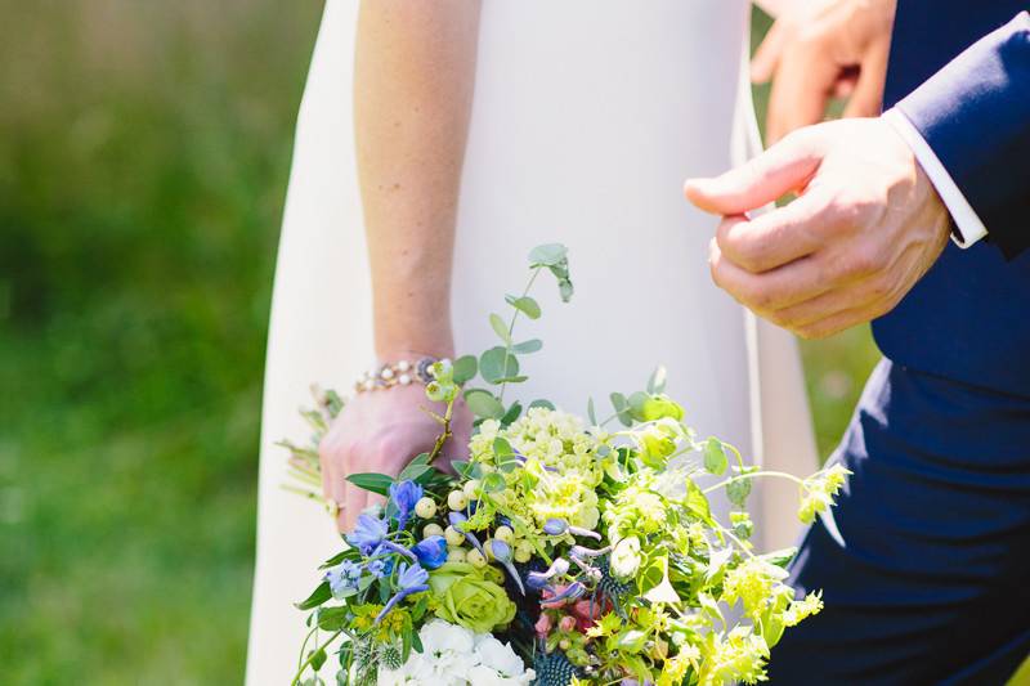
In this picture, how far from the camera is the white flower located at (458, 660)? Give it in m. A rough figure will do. 1.1 metres
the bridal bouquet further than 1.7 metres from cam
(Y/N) N
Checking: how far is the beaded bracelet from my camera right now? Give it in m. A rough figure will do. 1.3 metres
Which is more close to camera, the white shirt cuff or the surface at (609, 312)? the white shirt cuff
